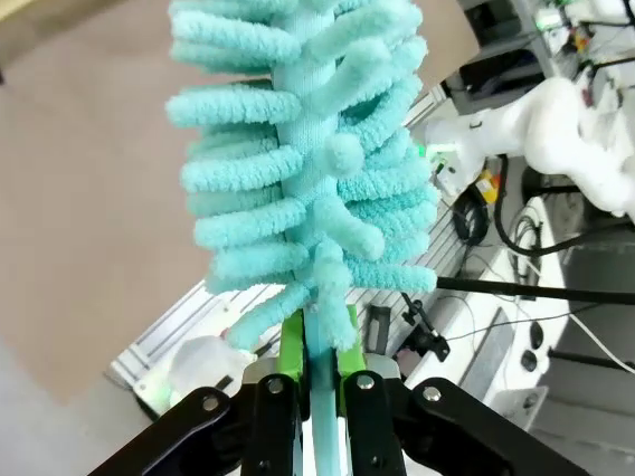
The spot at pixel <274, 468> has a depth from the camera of 8 cm.
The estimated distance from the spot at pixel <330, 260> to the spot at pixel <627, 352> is 310 cm.
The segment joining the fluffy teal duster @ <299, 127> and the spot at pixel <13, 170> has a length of 50 cm.
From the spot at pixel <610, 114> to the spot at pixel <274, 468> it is 255 cm.
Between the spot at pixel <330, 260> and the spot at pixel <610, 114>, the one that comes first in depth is the spot at pixel <330, 260>.
